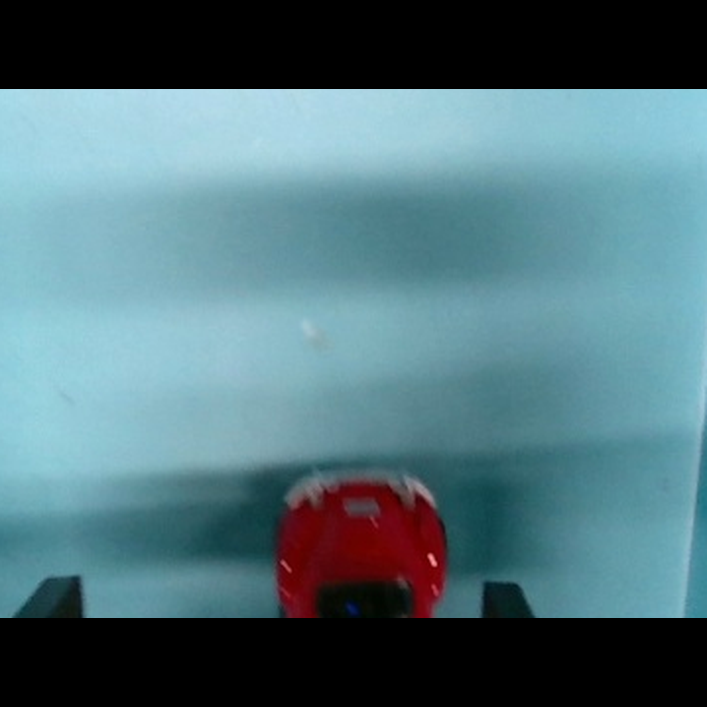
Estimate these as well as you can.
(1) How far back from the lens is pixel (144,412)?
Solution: 21cm.
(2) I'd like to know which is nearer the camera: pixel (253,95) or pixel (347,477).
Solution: Pixel (253,95).
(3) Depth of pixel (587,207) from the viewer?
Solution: 20cm.
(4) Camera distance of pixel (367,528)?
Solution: 19cm.
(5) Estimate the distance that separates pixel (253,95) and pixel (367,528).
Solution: 11cm.
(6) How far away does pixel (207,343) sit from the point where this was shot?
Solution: 20cm.
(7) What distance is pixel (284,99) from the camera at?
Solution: 19cm.
